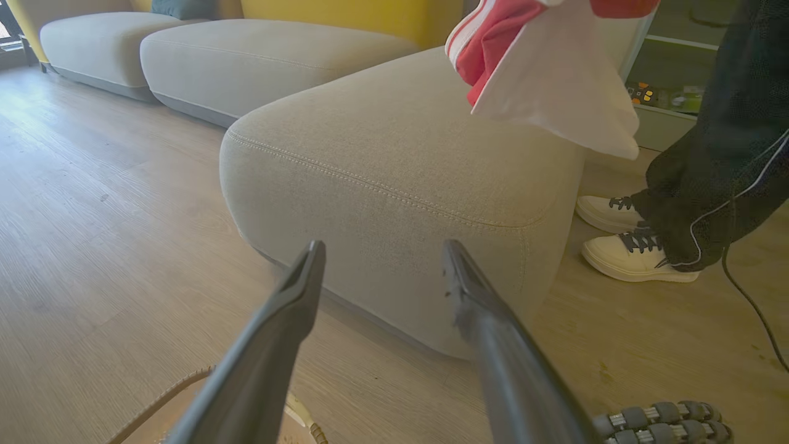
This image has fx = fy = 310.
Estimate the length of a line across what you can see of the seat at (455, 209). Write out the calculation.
Real size ≈ 51.8 cm
Opposite edges: (269, 105), (558, 267)
Size in the image = √((558 - 269)² + (267 - 105)²) = 331 px
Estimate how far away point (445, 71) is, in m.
0.670
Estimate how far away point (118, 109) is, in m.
1.452
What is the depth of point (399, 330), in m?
0.508
